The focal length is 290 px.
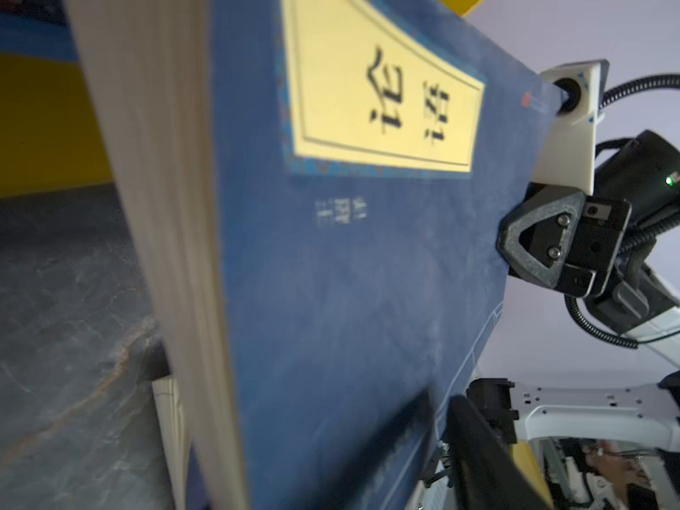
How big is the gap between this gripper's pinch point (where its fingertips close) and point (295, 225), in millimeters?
74

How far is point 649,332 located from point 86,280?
51.1 cm

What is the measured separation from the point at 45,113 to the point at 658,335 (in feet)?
1.92

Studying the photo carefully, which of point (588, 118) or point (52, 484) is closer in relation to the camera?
point (588, 118)

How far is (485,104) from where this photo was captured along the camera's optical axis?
86mm

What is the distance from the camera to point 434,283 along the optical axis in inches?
3.38

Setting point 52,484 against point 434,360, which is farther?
point 52,484

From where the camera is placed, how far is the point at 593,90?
159mm

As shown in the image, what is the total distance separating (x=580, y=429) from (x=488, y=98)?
49.5cm

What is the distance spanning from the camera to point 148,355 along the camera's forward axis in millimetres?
251

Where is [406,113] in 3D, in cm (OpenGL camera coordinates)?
(1.5, 2.9, -6.0)

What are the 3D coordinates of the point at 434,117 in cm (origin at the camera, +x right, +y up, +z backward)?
(2.4, 3.2, -6.8)

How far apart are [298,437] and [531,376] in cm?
84.9

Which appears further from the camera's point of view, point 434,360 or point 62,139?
point 62,139

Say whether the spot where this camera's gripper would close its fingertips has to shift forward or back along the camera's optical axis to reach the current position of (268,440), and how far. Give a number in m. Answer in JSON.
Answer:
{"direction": "back", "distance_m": 0.037}

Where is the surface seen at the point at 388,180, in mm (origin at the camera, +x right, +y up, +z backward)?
(11, 15, -60)

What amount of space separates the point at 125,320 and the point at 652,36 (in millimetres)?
875

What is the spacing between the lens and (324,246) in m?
0.05

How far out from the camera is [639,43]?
46.5 centimetres

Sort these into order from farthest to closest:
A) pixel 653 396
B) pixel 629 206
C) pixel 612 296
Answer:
pixel 653 396
pixel 612 296
pixel 629 206

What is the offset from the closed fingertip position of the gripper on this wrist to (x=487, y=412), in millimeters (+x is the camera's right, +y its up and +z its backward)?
(216, -175, -323)

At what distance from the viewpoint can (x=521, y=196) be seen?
164 mm

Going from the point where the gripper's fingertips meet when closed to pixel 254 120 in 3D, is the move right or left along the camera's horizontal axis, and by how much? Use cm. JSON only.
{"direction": "left", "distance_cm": 2.2}

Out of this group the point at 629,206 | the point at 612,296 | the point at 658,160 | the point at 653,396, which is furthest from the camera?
the point at 653,396

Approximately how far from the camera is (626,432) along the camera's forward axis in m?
0.34

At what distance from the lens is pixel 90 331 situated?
0.762 feet

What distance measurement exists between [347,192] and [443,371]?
8.4 cm
